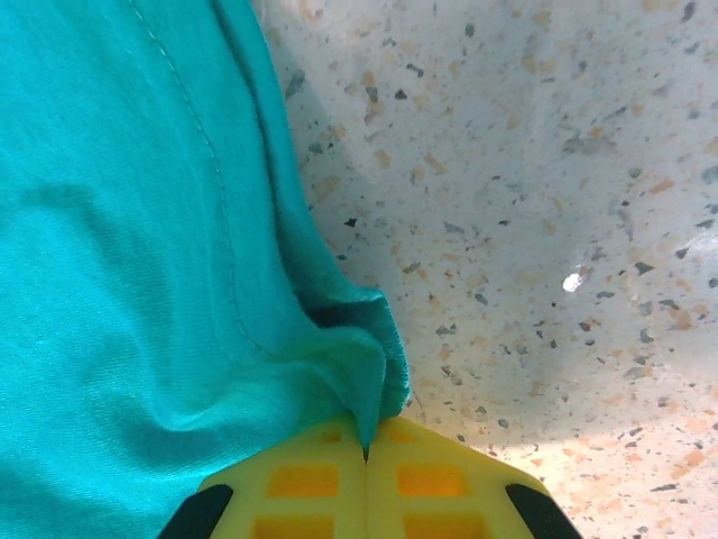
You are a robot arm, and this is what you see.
The distance from the camera to the spot at 40,298 comes out to 8.8 centimetres.
Relative to the camera, the spot at 394,437 sits at a depth of 7.9 centimetres.
A string stretched from the spot at 687,283 to the spot at 40,298 would measure 11.9 centimetres.
Relative to the camera, the spot at 687,283 sits at a depth of 7.1 centimetres.
Of the two, the spot at 214,83 and the spot at 260,440, the one nearest the camera is the spot at 214,83.
